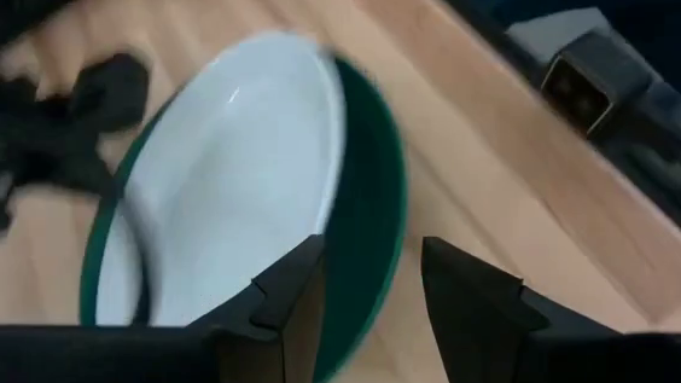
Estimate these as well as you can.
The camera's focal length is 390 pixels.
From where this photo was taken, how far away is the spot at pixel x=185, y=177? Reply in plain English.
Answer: The spot at pixel x=185, y=177 lies at roughly 30.2 centimeters from the camera.
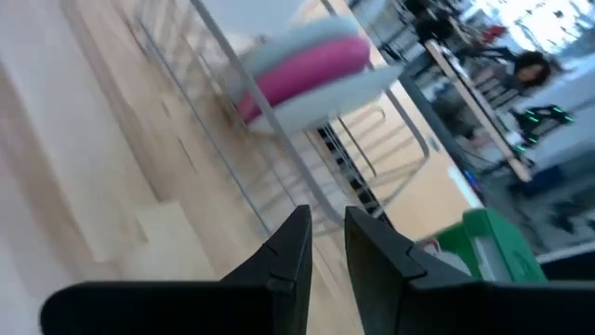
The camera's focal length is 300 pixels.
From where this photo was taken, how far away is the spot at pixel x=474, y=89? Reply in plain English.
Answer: The spot at pixel x=474, y=89 lies at roughly 228.1 centimeters from the camera.
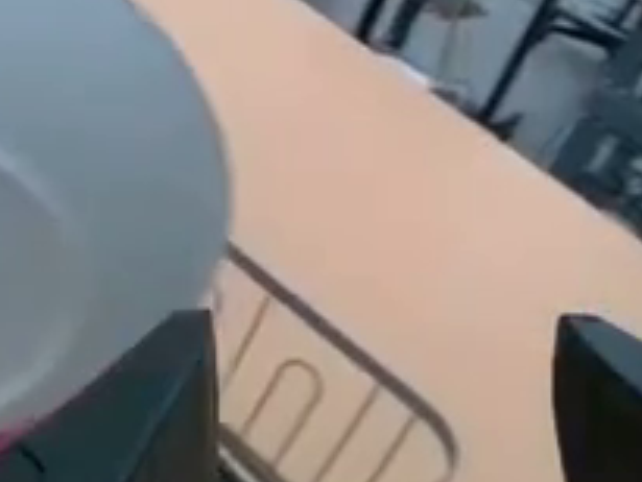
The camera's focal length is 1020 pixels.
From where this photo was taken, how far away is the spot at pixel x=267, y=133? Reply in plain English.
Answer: The spot at pixel x=267, y=133 lies at roughly 109.2 centimeters from the camera.
